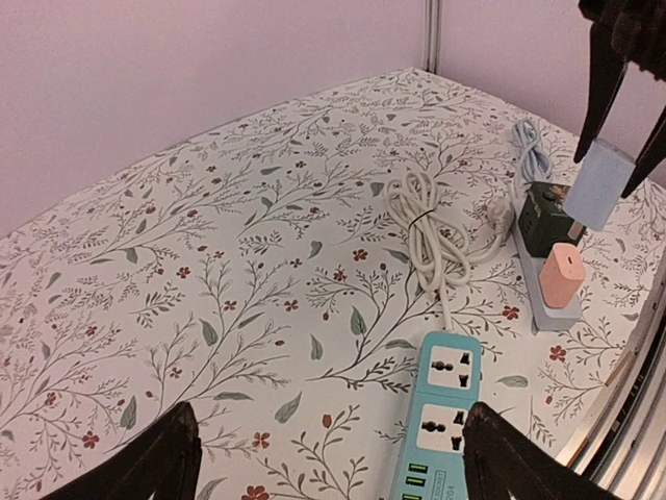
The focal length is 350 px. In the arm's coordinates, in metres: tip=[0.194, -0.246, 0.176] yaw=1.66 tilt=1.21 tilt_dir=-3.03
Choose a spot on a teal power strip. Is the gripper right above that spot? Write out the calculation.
Teal power strip: pixel (431, 469)
Going straight down, the gripper lands at: (340, 487)
Offset right in the picture ≈ 0.061 m
Offset up in the picture ≈ 0.006 m
Picture right, in the arm's axes = (cos(yaw), sin(yaw)) = (cos(1.66), sin(1.66)) = (-0.089, 0.996)
Picture up, in the arm's axes = (-sin(yaw), cos(yaw)) = (-0.996, -0.089)
Move = offset right · picture right + offset up · picture up = 0.061 · (-0.089, 0.996) + 0.006 · (-0.996, -0.089) = (-0.011, 0.060) m
Target = tip + move = (0.194, -0.246) + (-0.011, 0.060) = (0.183, -0.186) m
Distance to move = √((-0.011)² + 0.060²) = 0.061 m
Lined up (within 0.02 m)? 0.061 ≥ 0.02, so no
